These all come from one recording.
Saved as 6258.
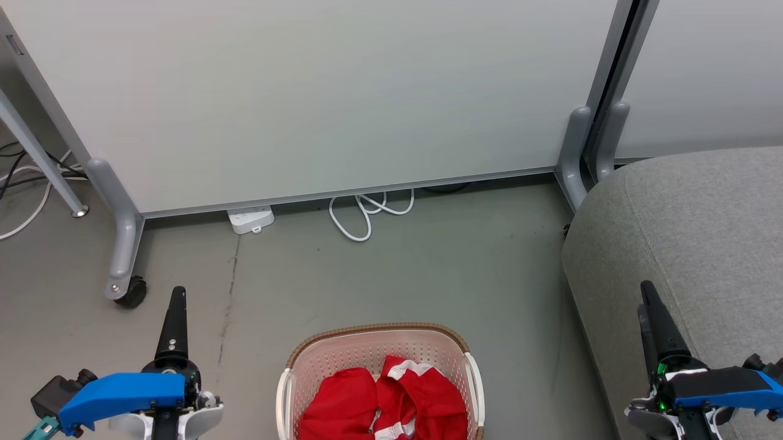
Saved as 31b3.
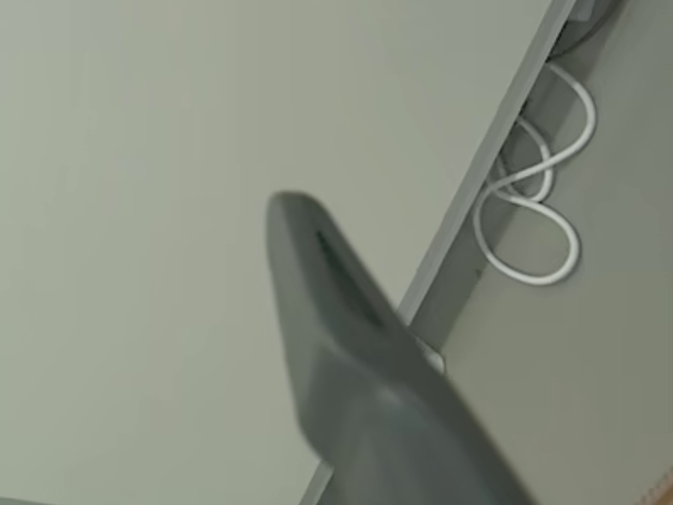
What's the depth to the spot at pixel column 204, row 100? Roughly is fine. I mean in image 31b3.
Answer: 28 inches.
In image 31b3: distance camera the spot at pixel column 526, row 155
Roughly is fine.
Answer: 35 inches.
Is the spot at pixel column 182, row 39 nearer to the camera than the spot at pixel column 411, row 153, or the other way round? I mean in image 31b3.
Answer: The spot at pixel column 182, row 39.
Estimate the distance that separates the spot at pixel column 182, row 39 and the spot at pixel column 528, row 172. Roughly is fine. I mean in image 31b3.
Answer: 14 inches.
